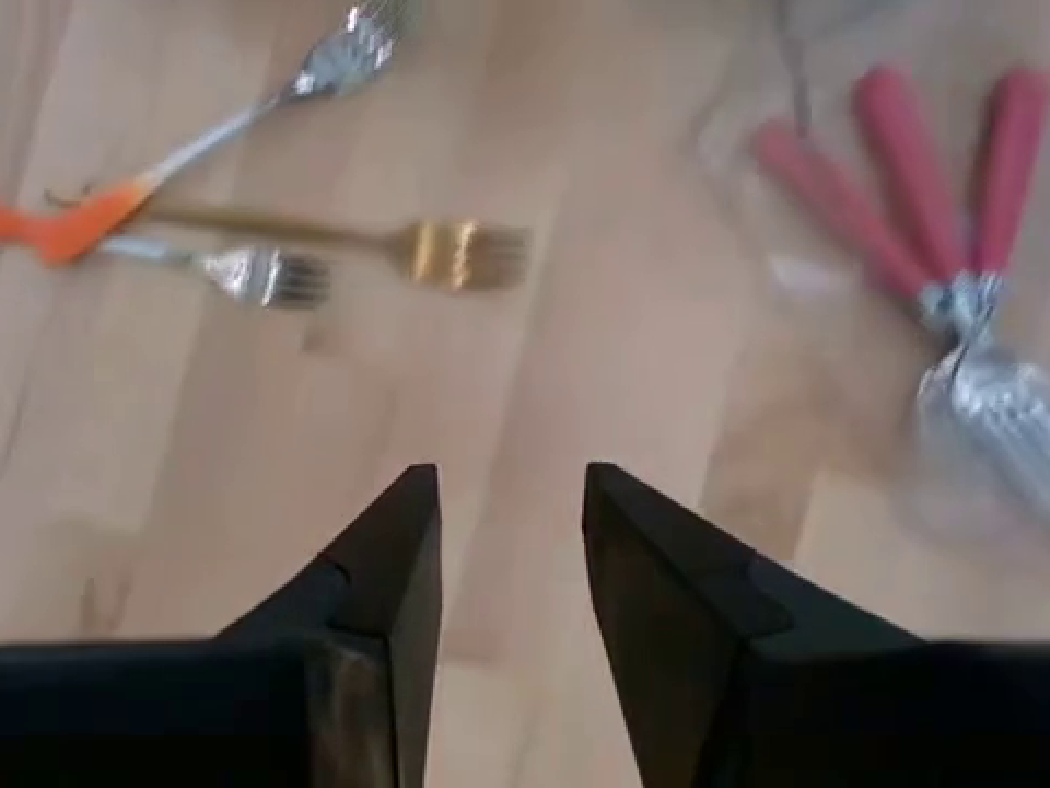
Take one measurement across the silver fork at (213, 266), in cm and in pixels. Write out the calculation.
True size ≈ 10.4 cm
Endpoints: (101, 244), (329, 289)
Size in pixels = √((329 - 101)² + (289 - 244)²) = 232 px
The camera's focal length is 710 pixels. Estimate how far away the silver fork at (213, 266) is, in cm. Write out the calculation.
Distance = focal length × true size / size in pixels = 710 × 10.4 / 232 = 31.8 cm
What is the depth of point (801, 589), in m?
0.068
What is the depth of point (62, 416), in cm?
31.6
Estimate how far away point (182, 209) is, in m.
0.316
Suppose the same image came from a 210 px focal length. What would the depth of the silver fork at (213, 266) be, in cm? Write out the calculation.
Distance = focal length × true size / size in pixels = 210 × 10.4 / 232 = 9.4 cm
